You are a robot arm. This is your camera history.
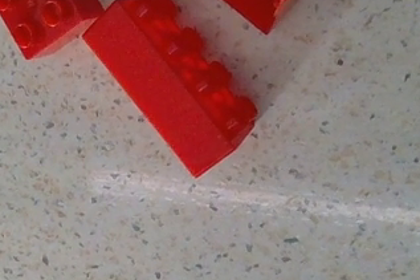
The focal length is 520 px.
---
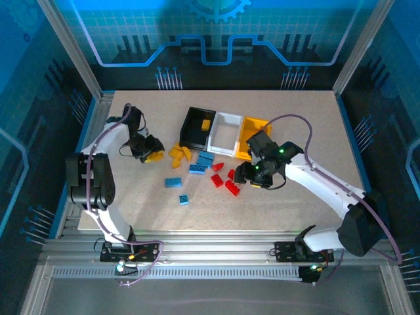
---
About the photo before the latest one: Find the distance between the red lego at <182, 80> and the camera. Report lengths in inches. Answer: 6.8 inches
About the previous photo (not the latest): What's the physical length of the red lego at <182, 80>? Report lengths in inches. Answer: 2.5 inches
